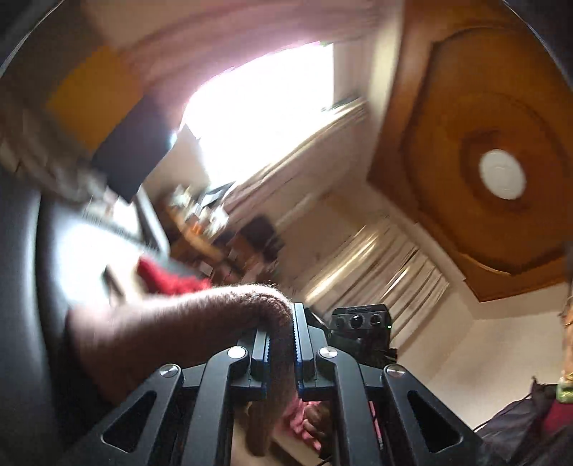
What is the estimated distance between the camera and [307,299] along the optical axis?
9.980ft

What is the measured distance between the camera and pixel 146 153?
0.96 meters

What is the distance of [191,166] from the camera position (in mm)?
1566

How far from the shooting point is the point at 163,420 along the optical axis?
0.04 metres

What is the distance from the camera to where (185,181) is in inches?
64.19

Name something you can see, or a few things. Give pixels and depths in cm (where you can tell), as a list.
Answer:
- pinkish-brown knit sweater [161,322]
- red garment [168,280]: 57.9 cm
- cluttered shelf [201,214]: 164.5 cm
- black leather seat [21,286]

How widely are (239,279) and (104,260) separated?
77.12 inches

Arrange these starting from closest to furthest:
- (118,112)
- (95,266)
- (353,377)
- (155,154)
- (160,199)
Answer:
(353,377) → (95,266) → (118,112) → (155,154) → (160,199)

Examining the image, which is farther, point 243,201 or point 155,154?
point 243,201

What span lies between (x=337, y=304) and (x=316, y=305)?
0.30 metres

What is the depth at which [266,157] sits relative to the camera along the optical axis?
6.345 ft

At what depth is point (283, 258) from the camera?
3.17 meters

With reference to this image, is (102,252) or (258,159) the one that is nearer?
(102,252)

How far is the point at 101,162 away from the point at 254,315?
3.800 feet

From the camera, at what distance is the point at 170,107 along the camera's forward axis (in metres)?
0.91

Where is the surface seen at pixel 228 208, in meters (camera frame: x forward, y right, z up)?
(1.989, -0.500, 0.364)

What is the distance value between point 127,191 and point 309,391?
1301 millimetres

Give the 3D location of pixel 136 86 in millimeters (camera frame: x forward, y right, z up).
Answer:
(667, -700, 777)
